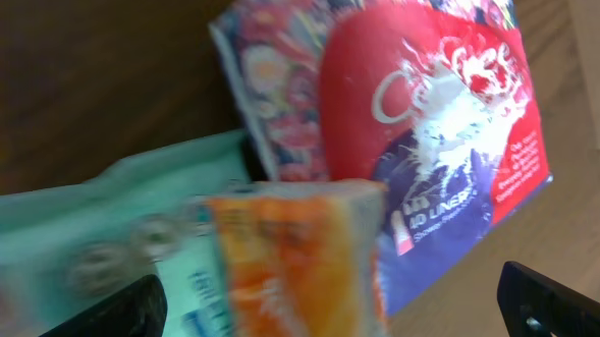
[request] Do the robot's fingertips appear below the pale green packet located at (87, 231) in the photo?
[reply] yes
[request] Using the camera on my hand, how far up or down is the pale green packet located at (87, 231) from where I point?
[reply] up 0.015 m
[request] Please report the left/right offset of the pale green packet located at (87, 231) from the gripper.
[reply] left 0.072 m
